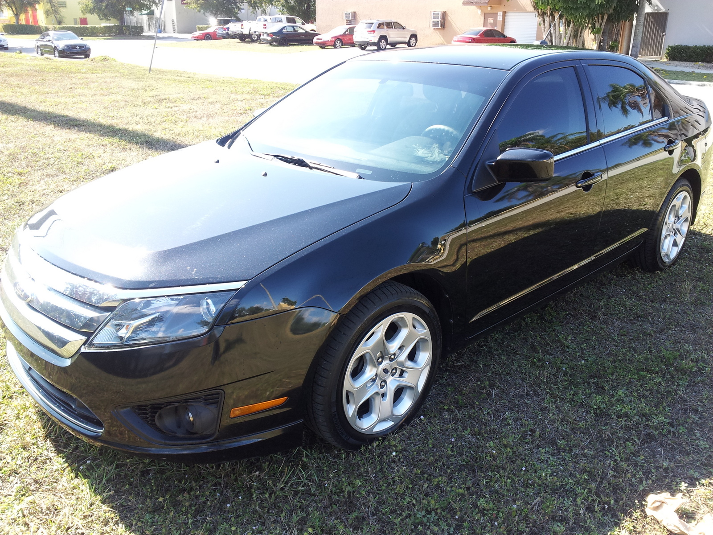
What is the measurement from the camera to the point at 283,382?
212 centimetres

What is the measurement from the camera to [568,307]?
389cm

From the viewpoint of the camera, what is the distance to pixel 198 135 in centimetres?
848

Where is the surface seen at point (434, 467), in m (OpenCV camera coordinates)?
(0.33, 0.86, 2.46)

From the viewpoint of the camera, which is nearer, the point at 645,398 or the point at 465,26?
the point at 645,398

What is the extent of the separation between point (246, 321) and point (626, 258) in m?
3.06

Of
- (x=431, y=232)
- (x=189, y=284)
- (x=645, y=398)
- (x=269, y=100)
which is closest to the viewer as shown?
(x=189, y=284)

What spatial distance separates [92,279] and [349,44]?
123 ft

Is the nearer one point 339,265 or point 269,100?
point 339,265

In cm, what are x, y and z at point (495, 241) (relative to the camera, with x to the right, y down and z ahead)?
(67, -13, 275)

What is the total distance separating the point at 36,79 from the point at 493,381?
16.8m

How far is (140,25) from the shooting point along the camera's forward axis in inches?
2613

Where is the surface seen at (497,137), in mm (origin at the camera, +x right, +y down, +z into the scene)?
(686, -636, 2801)

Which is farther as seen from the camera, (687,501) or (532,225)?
(532,225)

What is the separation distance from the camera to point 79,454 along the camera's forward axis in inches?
97.4

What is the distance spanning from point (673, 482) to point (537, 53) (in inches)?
90.8

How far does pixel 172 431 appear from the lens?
2.07 metres

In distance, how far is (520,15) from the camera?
33.9 meters

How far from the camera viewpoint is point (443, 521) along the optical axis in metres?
2.21

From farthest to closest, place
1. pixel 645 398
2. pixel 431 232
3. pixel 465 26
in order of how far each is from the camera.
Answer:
pixel 465 26 → pixel 645 398 → pixel 431 232

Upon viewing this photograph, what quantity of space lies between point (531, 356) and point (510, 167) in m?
1.23

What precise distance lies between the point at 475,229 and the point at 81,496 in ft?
6.55

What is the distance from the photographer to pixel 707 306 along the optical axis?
3.92 m
